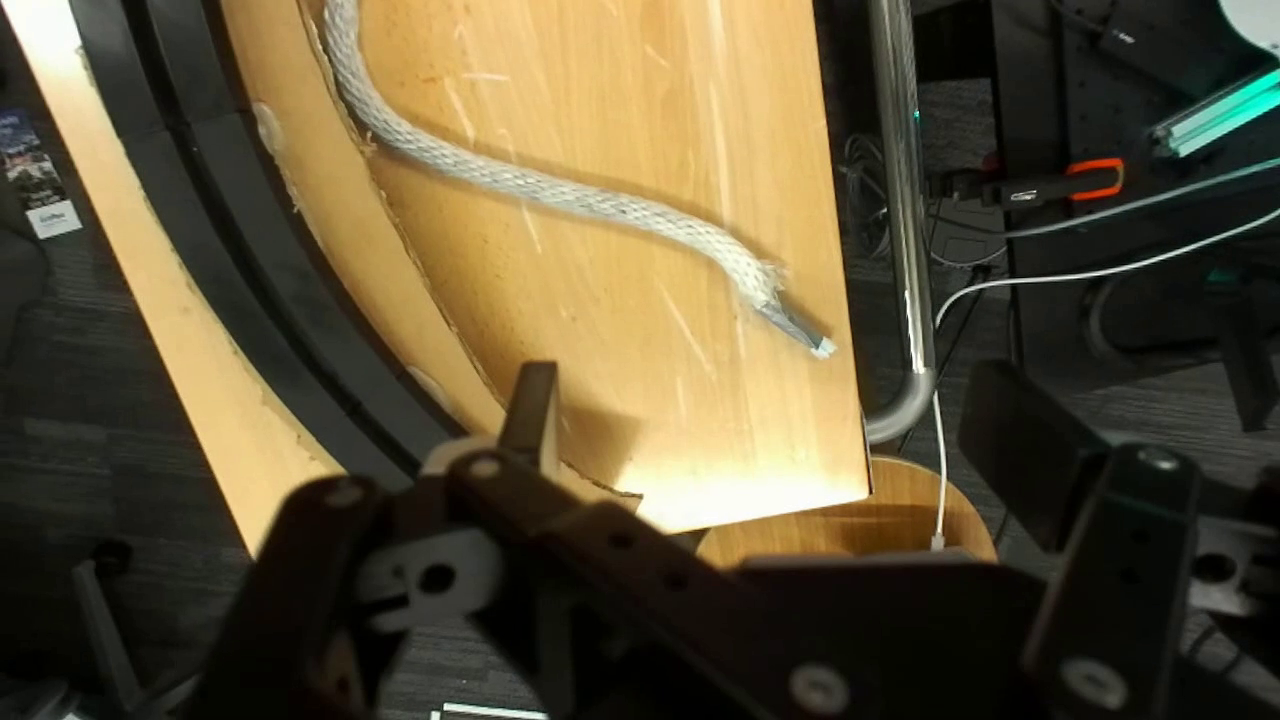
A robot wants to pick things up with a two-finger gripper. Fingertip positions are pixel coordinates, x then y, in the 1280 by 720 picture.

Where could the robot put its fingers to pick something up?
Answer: [[1052, 157], [1052, 204]]

